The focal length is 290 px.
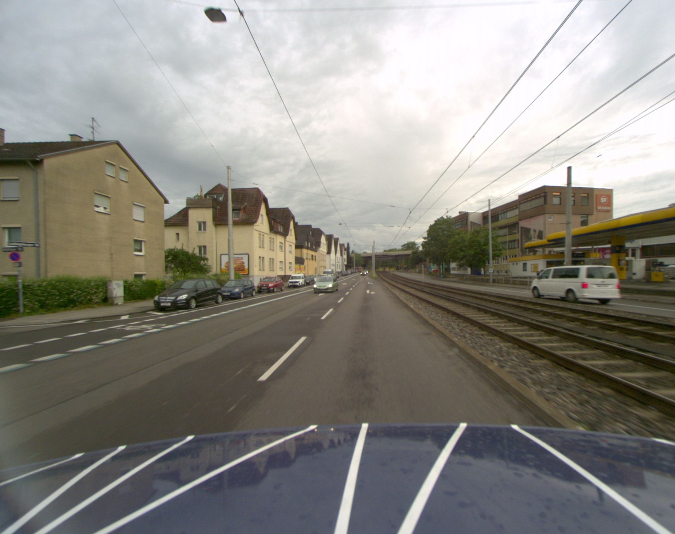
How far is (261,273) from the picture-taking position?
4127 centimetres

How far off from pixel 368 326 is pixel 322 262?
235ft

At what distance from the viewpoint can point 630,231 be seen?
888 inches

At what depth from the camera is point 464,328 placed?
28.3ft

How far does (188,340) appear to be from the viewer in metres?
8.50

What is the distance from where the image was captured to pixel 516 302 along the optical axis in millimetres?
14707

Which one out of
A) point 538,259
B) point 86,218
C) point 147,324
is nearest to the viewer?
point 147,324

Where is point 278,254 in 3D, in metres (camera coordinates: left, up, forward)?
(9.17, 1.90, 48.19)

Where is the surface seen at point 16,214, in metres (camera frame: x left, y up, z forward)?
(18.00, 2.94, 18.55)

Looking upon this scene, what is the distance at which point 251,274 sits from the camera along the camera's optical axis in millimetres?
39287

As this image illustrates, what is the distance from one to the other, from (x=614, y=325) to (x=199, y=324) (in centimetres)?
1406

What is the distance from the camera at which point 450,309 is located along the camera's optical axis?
13.4 meters

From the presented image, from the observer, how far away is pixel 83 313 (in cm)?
1534

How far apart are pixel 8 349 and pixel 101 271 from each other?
1496 centimetres

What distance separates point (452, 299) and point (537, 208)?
1813 inches

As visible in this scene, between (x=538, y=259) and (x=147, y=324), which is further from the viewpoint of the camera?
(x=538, y=259)

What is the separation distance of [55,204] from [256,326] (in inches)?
662

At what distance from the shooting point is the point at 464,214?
72704 mm

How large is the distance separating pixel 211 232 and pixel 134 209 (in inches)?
596

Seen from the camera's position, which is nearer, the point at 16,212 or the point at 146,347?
the point at 146,347

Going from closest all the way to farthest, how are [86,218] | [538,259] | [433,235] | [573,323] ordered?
[573,323], [86,218], [538,259], [433,235]

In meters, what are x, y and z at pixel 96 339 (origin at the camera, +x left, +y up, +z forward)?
(7.02, -2.16, 9.27)

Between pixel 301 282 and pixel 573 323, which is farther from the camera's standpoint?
pixel 301 282
